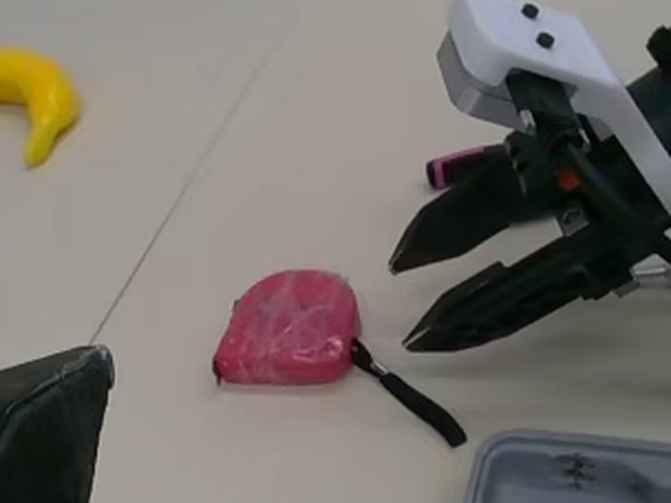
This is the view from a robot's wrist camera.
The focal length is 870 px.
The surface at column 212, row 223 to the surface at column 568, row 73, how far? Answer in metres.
0.254
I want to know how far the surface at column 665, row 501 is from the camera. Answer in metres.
0.286
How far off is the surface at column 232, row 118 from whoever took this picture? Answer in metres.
0.552
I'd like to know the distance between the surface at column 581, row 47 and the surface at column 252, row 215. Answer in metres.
0.239
